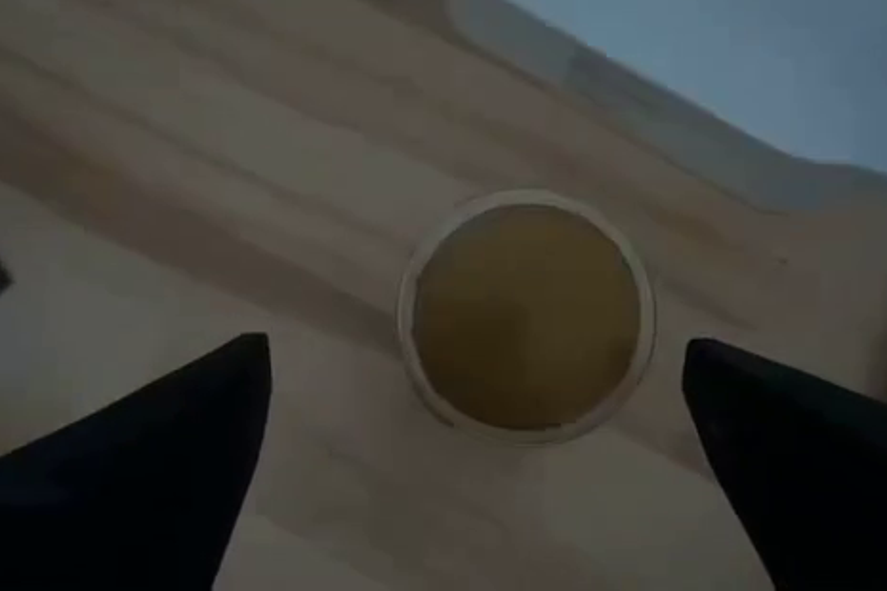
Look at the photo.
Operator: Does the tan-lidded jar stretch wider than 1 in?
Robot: Yes.
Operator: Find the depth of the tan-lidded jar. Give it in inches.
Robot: Approx. 5.4 in.
